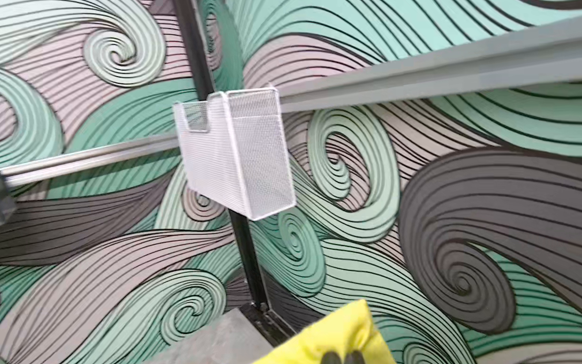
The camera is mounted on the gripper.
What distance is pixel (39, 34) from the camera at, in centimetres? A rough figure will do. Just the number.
58
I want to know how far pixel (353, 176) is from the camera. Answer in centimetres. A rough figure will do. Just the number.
38
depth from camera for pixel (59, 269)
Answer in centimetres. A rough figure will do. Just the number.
62
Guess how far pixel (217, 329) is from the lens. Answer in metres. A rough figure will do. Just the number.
0.68
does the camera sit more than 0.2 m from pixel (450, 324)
Yes
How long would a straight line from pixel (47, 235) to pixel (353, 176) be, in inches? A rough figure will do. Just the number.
22
